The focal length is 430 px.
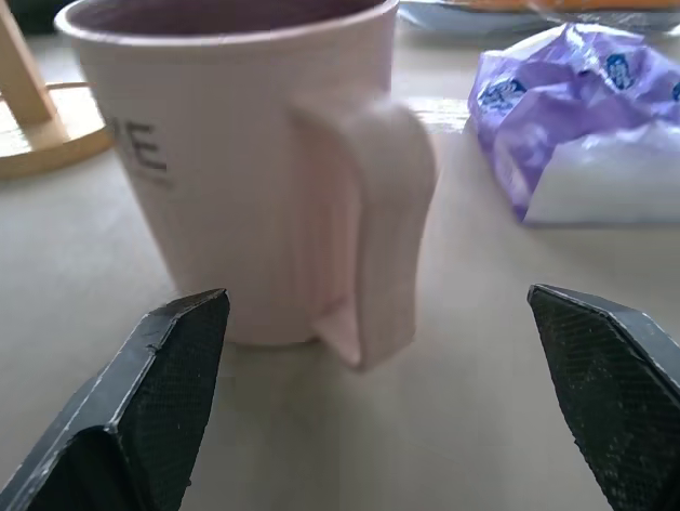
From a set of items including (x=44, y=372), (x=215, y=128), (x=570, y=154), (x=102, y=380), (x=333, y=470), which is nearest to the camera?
(x=102, y=380)

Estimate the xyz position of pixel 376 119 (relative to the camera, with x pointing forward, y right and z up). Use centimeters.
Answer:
(8.7, 0.7, 2.8)

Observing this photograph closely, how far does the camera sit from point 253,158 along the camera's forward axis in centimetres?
9.1

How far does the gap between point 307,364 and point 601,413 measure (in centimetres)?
8.0

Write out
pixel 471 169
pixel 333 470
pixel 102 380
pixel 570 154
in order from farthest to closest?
pixel 471 169, pixel 570 154, pixel 333 470, pixel 102 380

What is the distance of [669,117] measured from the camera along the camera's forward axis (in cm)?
18.2

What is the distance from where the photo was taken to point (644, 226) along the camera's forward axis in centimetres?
18.1

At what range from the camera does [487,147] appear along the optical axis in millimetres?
209

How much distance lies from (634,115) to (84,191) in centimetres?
25.9

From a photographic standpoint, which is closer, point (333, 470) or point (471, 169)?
point (333, 470)

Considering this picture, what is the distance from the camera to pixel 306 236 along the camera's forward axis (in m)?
0.106

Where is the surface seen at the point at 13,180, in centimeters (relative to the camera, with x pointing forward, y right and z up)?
(23.2, -18.2, 4.2)

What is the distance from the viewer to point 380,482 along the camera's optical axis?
0.106 metres

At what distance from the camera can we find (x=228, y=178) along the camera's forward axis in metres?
0.095

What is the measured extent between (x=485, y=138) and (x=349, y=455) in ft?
0.533

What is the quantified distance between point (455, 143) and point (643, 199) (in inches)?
3.82

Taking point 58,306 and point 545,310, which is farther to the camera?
point 58,306

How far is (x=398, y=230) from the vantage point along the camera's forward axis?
0.096 metres

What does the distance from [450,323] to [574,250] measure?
0.070 metres

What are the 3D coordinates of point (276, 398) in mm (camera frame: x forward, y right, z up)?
(123, -18, -42)

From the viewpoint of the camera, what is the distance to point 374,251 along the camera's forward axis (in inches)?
3.81

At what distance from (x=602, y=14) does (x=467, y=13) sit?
11.0cm

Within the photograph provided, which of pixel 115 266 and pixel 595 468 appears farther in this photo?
pixel 115 266
